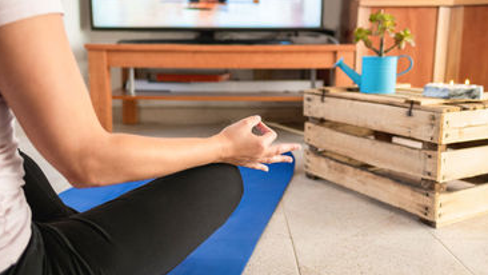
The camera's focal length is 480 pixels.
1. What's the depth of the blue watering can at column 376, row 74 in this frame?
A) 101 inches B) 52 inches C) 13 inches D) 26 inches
B
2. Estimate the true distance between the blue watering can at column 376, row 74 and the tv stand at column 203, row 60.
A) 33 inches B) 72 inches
A
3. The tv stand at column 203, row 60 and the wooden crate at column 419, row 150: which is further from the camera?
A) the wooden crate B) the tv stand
B
